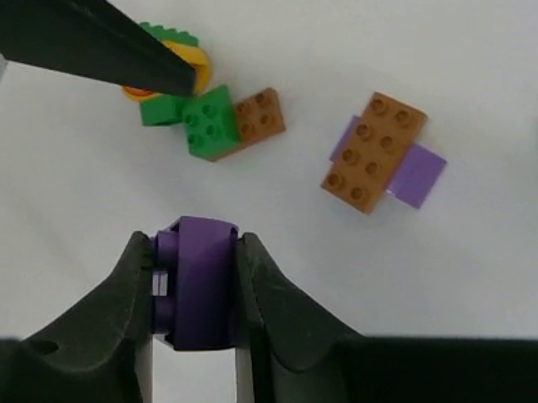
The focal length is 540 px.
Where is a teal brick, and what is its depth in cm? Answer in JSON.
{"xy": [211, 123], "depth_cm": 36.8}
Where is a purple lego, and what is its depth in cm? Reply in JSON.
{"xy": [418, 172], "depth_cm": 30.0}
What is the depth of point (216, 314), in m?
0.126
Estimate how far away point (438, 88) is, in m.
0.313
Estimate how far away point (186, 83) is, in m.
0.169
